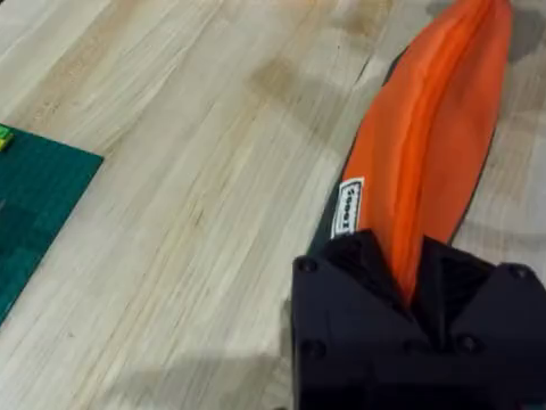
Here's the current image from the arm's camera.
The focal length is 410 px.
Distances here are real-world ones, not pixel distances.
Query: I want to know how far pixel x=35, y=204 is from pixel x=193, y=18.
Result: about 0.198 meters
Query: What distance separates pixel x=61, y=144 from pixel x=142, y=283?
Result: about 0.124 meters
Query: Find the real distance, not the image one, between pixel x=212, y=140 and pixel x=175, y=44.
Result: about 0.101 meters
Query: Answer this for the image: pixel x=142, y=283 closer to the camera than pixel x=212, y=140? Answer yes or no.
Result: yes
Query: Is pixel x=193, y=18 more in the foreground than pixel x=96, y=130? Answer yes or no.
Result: no
